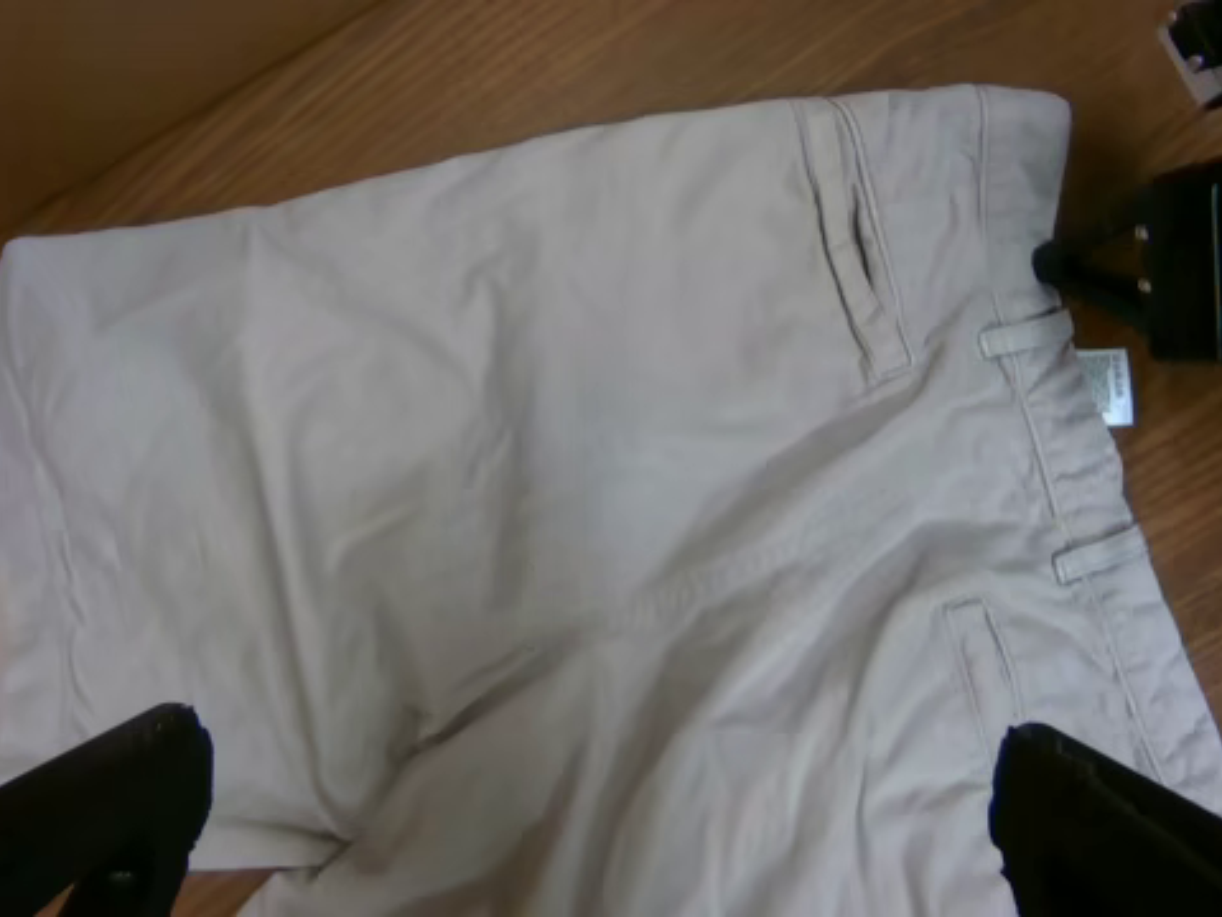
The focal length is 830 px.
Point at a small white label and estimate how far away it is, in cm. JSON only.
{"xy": [1103, 365], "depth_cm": 39.0}
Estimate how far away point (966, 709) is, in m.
0.373
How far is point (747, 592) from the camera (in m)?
0.379
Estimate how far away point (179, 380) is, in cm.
38.7
